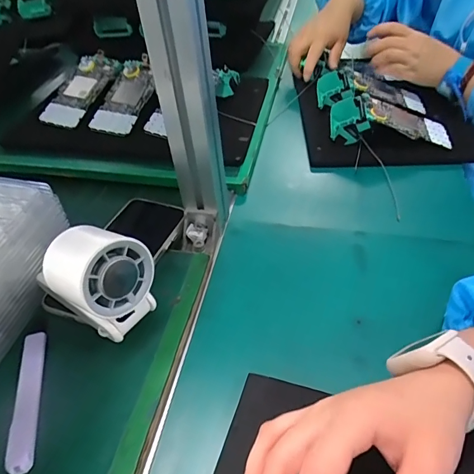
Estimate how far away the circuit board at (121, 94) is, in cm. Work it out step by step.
Edge pixels: (147, 55), (102, 132)
Physical size ≈ 13.0 cm
Size in pixels = √((147 - 102)² + (132 - 55)²) = 89 px
Focal length ≈ 400 px
Distance from the camera = focal length × physical size / size in pixels = 400 × 13.0 / 89 = 58.4 cm
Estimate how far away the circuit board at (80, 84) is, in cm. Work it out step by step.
Edge pixels: (102, 51), (48, 124)
Physical size ≈ 13.5 cm
Size in pixels = √((102 - 48)² + (124 - 51)²) = 91 px
Distance from the camera = focal length × physical size / size in pixels = 400 × 13.5 / 91 = 59.3 cm
